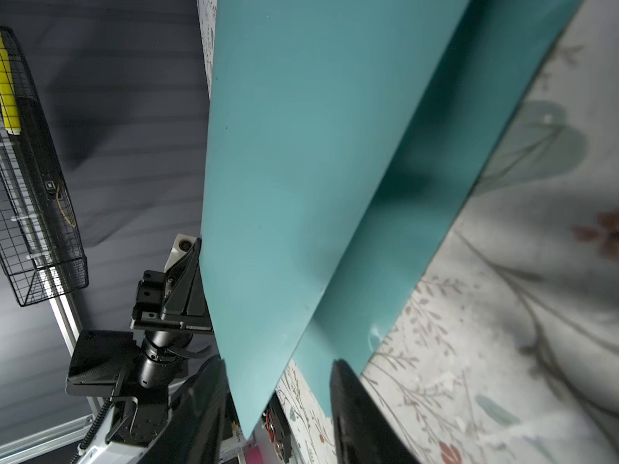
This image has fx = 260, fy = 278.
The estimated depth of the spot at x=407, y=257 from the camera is 12 centimeters.
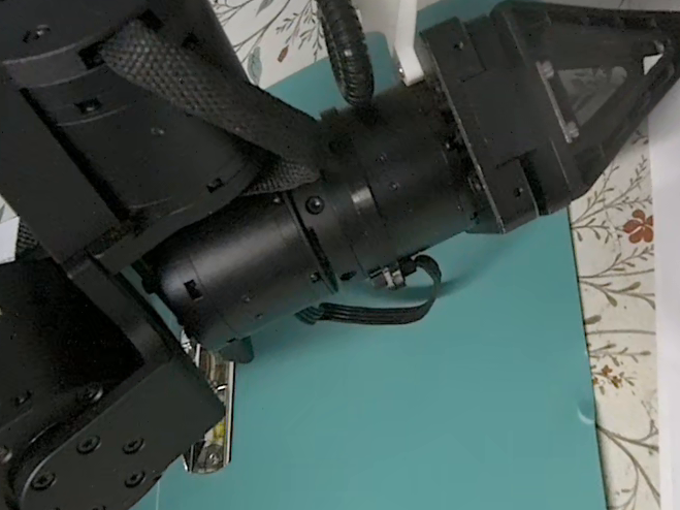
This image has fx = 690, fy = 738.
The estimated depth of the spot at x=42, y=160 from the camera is 20 centimeters.
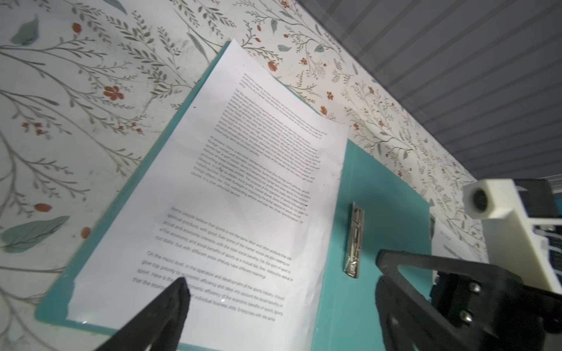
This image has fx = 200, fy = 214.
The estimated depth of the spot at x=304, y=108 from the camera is 31 centimeters.
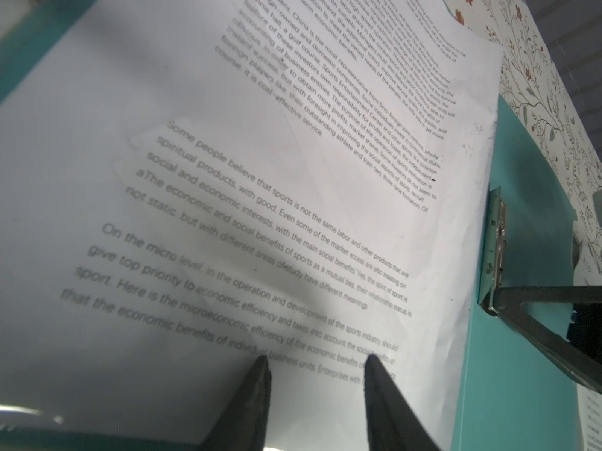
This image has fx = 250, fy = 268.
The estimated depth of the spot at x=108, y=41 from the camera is 9 centimeters.
